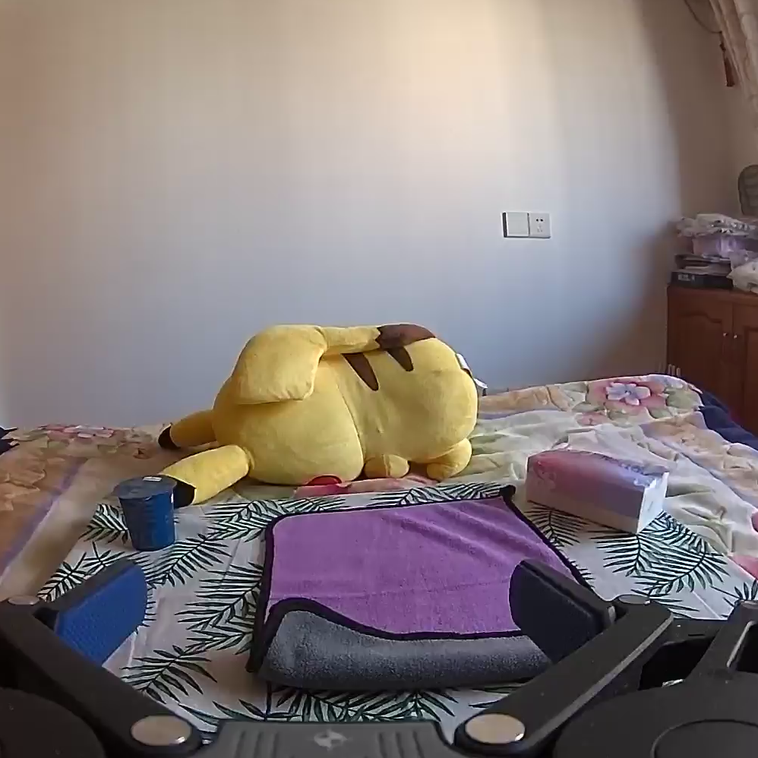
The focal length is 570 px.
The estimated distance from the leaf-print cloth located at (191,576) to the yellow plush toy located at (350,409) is 0.356 m.
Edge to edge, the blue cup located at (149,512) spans 0.057 m.
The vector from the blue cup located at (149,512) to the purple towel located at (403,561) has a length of 0.263 m.
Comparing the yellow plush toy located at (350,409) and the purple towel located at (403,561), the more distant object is the yellow plush toy.
